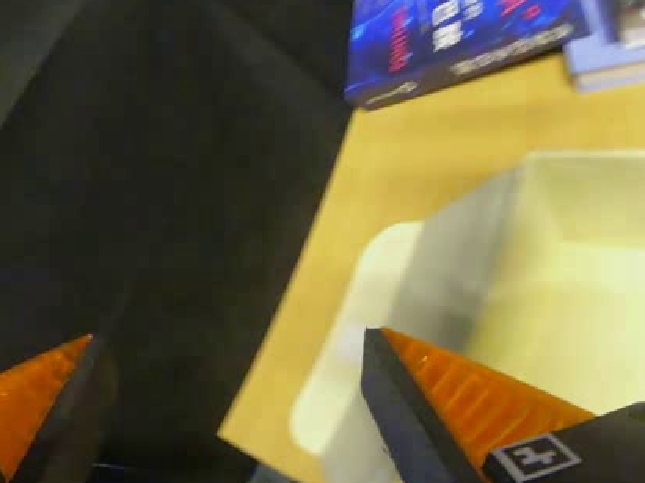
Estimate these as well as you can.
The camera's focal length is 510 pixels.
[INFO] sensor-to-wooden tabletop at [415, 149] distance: 518 mm
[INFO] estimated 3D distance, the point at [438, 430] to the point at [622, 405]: 291 mm
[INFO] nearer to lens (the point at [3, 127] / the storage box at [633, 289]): the storage box at [633, 289]
